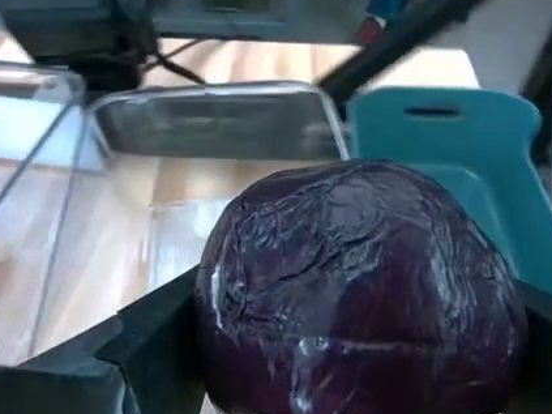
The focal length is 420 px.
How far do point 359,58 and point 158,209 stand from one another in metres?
0.196

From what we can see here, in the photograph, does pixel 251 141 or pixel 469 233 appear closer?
pixel 469 233

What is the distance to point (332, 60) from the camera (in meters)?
0.471

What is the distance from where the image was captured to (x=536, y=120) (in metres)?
0.303

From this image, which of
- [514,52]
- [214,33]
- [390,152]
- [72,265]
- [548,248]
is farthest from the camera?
[514,52]

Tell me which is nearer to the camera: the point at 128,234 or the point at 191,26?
the point at 128,234

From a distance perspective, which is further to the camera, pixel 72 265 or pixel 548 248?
pixel 72 265

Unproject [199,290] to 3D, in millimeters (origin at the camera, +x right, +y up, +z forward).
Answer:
(-15, -16, 83)

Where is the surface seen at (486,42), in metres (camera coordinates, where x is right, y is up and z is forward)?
(0.902, 0.705, 1.749)

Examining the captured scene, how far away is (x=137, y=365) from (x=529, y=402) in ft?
0.232

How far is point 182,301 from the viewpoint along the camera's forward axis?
0.272ft

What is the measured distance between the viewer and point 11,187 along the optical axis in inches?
14.51

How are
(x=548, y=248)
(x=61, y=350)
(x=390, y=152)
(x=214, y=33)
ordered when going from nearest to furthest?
(x=61, y=350)
(x=548, y=248)
(x=390, y=152)
(x=214, y=33)

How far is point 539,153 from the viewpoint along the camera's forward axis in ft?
1.048

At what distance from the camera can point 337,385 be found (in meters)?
0.067

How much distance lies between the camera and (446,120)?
0.331m

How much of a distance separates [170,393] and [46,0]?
29.0 centimetres

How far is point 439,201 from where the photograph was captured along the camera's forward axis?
0.080m

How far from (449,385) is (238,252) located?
0.140ft

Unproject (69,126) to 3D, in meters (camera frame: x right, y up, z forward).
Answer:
(-0.156, 0.062, 0.331)

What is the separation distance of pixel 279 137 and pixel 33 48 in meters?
0.183

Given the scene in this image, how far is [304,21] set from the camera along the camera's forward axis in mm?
1655

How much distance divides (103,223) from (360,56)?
0.772ft
